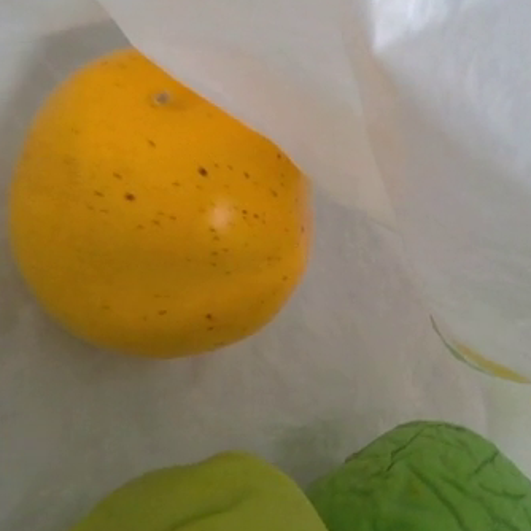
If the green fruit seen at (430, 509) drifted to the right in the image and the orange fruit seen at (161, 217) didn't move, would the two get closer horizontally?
No.

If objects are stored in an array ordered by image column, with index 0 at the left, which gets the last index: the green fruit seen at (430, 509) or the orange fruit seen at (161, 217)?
The green fruit.

